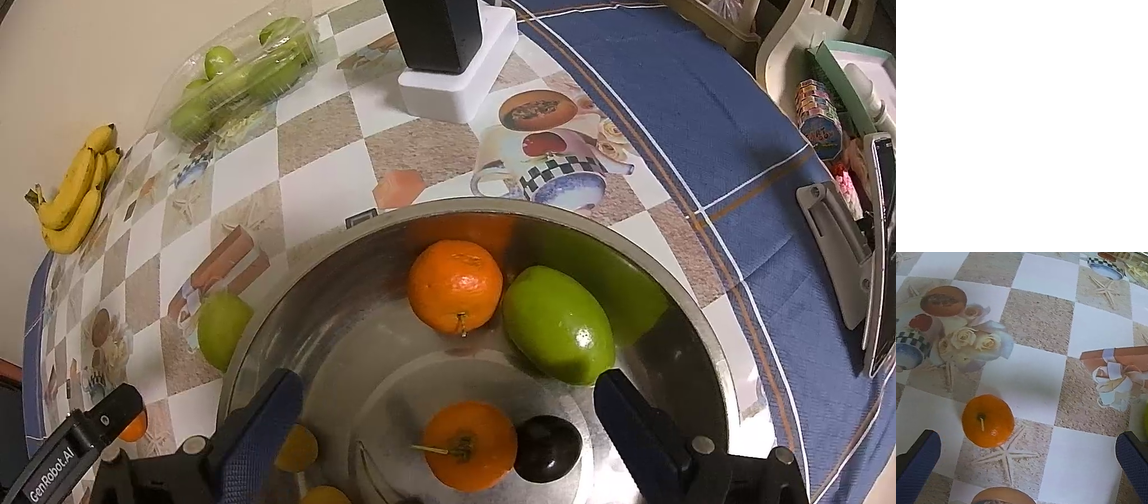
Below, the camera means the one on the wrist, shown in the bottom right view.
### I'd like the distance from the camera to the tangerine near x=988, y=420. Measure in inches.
about 5.2 inches

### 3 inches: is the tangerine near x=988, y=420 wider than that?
no

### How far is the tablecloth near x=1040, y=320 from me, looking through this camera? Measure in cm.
about 19.3 centimeters

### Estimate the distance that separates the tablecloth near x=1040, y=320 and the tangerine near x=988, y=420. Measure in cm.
about 10.6 centimeters

